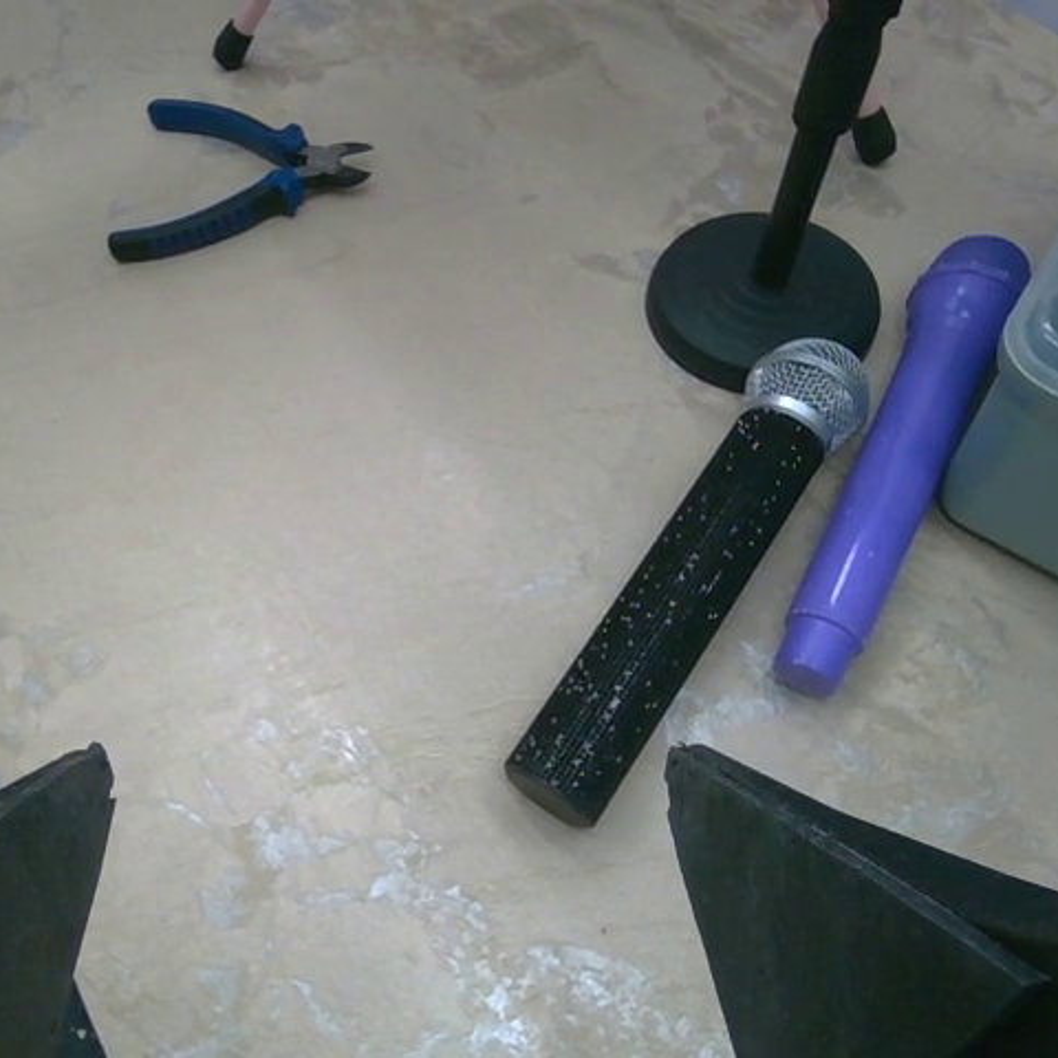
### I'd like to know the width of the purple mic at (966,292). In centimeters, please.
3.2 cm

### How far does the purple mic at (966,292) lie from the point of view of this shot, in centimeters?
41.5 cm

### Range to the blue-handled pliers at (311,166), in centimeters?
52.9 cm

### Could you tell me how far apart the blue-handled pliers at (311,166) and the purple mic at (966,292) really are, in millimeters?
333 mm

